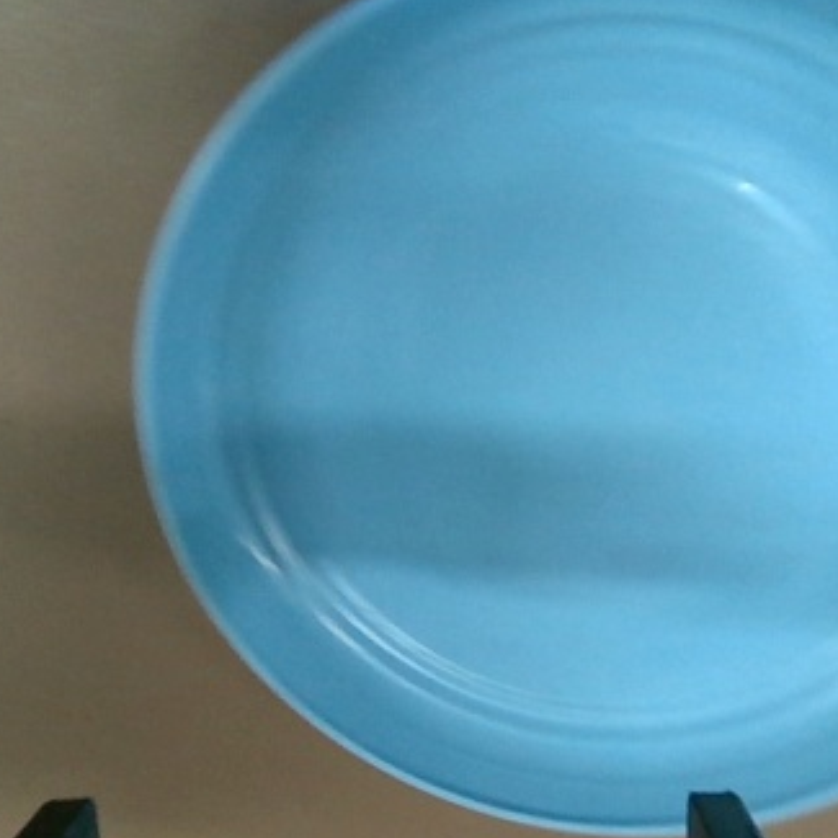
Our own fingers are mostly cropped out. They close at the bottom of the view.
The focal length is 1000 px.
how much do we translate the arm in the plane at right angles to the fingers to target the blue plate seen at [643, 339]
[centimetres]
5.0 to the right, 7.6 up
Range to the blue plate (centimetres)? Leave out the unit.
21.2
